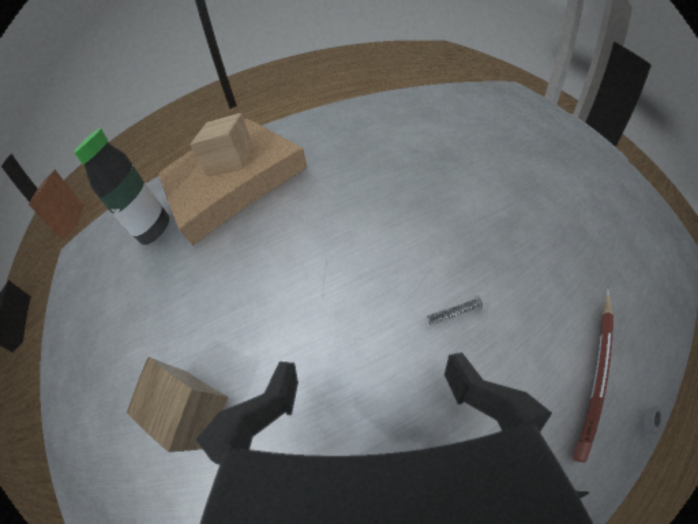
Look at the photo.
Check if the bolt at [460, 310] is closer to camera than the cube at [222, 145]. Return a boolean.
true
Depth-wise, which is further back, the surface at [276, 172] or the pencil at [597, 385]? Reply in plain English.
The surface at [276, 172] is further away.
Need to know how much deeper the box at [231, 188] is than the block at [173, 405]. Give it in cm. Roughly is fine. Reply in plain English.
The box at [231, 188] sits 10 centimetres further back.
